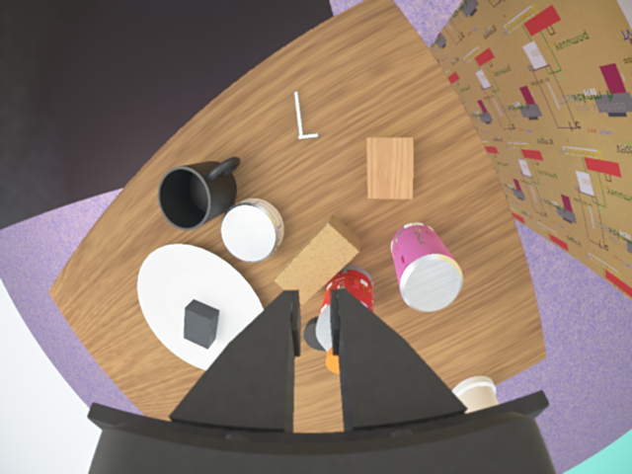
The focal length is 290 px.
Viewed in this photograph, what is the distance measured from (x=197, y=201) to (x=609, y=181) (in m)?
0.704

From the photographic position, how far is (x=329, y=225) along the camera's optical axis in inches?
13.66

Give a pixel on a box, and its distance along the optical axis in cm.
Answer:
(319, 259), 36.2 cm

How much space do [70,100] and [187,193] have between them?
36.4 cm

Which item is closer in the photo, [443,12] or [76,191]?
[76,191]

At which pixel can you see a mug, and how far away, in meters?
[191, 193], 0.410 meters

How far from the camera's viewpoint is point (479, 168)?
33.9 centimetres

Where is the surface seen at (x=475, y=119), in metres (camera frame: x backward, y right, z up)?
(-0.825, 0.532, 0.390)

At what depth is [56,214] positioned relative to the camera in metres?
1.694

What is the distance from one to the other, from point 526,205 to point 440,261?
757 mm

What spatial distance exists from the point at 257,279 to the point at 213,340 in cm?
15.5

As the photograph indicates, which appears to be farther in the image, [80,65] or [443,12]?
[443,12]

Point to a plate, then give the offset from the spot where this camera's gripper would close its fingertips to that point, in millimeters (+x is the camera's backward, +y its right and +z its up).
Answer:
[187, 282], offset (-354, -220, -53)

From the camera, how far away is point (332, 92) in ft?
1.117

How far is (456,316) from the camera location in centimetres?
41.0

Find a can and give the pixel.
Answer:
(425, 269)

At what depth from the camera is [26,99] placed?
288 millimetres

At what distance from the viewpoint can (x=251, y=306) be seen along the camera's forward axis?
0.443 metres

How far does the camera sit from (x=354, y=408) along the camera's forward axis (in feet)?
0.201

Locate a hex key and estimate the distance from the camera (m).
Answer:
[300, 119], 0.353 m

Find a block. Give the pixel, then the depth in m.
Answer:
(389, 167), 0.330 m

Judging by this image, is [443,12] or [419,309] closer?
[419,309]

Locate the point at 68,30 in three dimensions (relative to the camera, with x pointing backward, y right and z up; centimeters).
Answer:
(-24.8, -37.4, 31.3)
